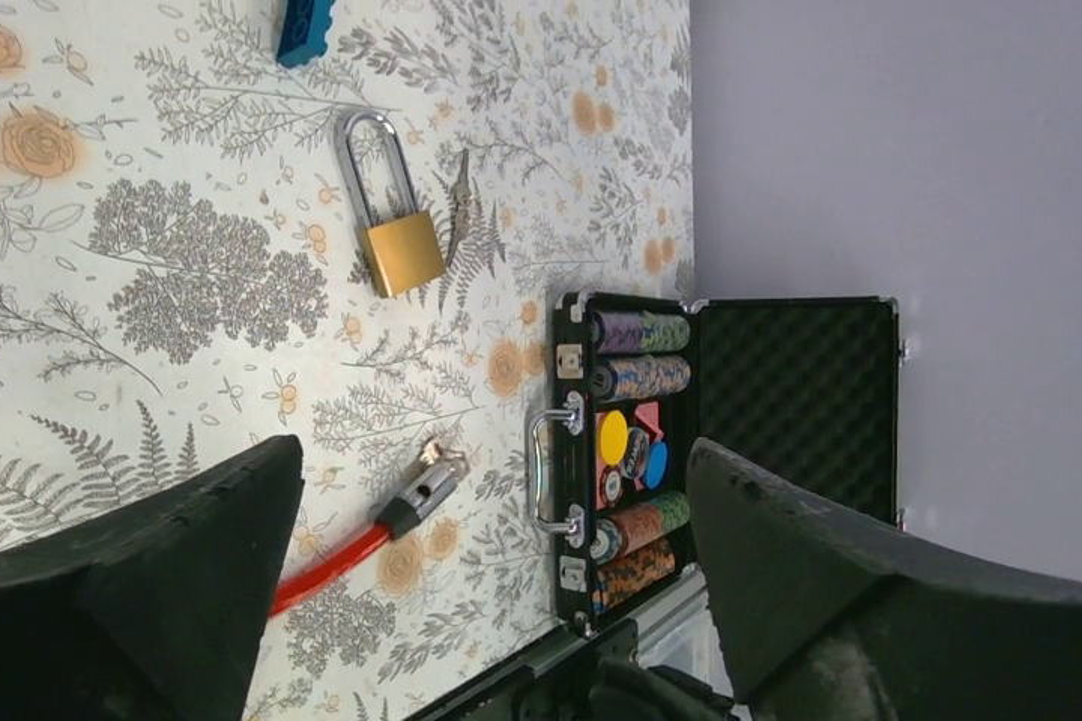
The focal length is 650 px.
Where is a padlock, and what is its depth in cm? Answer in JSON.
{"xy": [398, 244], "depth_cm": 41.5}
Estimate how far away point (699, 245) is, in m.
0.825
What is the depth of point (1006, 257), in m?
0.633
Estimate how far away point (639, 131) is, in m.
0.690
